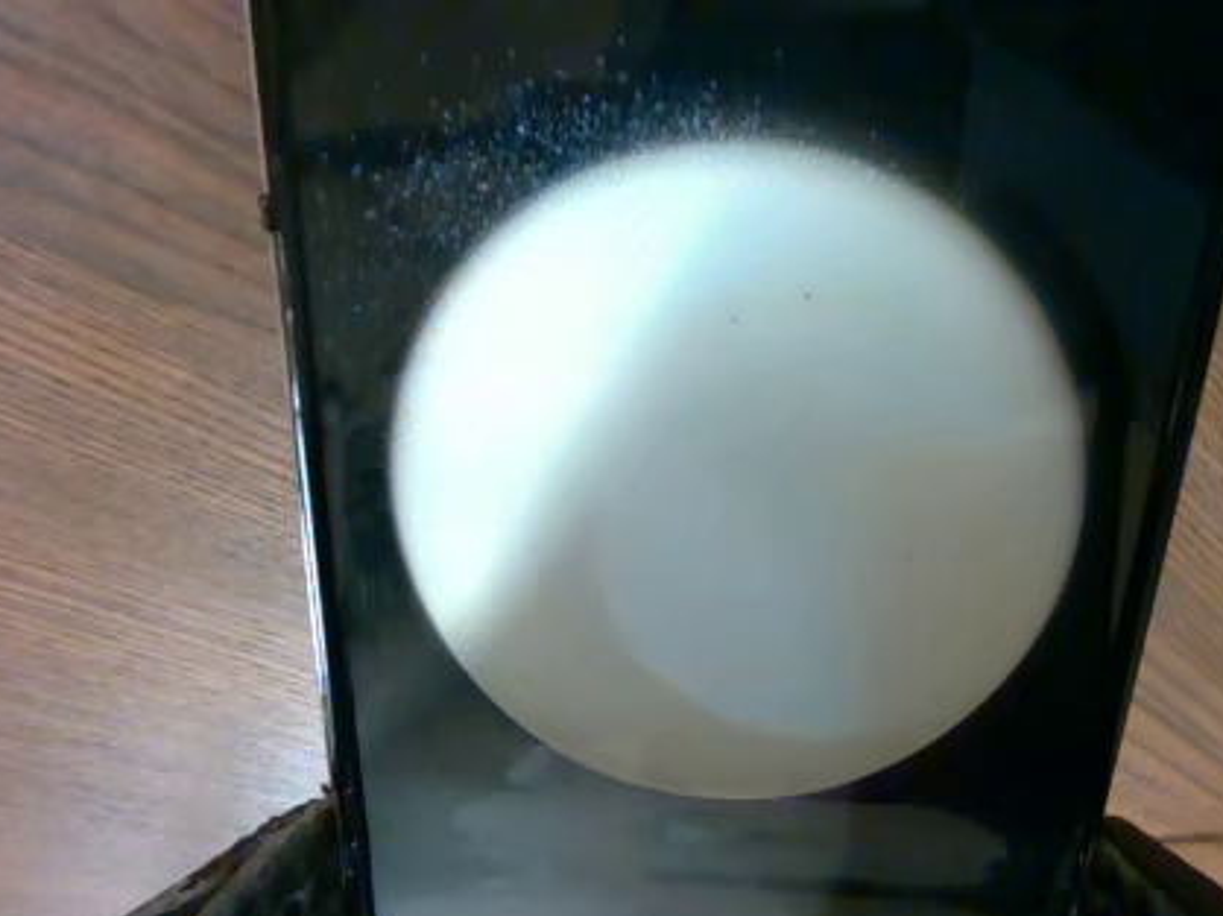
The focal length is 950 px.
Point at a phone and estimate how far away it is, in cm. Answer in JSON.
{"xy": [618, 905], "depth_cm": 9.2}
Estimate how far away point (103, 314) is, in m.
0.12
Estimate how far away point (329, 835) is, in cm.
8.9
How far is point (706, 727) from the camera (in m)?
0.08
